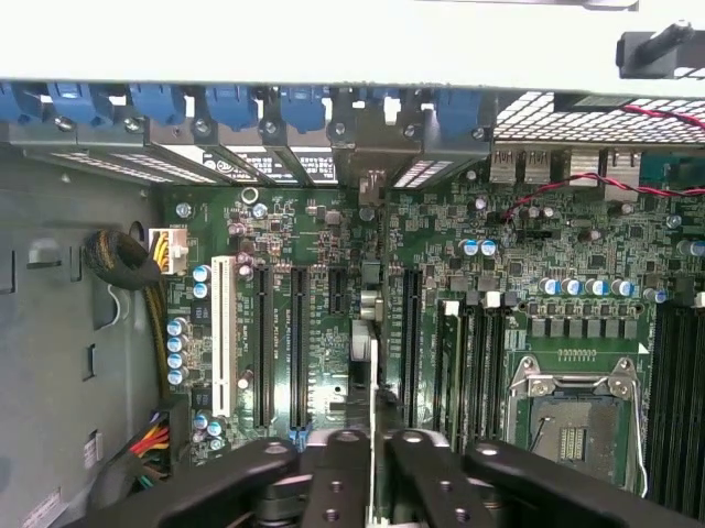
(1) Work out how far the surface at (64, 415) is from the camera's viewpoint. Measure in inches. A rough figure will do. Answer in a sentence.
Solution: The range from the camera to the surface at (64, 415) is 7 inches.
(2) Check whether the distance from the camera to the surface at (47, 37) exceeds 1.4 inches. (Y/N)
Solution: Y
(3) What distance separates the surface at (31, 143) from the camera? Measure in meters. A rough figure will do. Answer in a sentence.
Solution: Measured from the camera, the surface at (31, 143) is 0.13 meters away.
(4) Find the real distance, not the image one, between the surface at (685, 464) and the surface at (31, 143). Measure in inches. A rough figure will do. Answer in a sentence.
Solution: The estimated distance from the surface at (31, 143) to the surface at (685, 464) is 14 inches.
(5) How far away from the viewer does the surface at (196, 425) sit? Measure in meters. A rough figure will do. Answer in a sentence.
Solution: The depth of the surface at (196, 425) is 0.24 meters.
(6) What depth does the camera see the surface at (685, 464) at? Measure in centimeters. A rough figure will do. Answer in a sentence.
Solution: Seen from the camera, the surface at (685, 464) lies at a depth of 25 centimeters.
